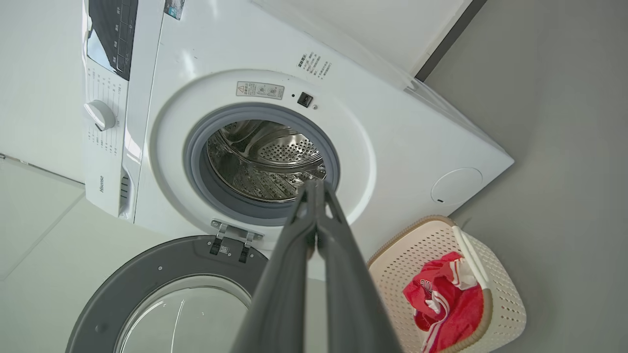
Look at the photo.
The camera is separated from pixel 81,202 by 126.8 centimeters.
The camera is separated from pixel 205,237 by 60.9 centimeters.
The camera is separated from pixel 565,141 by 45.2 centimeters.
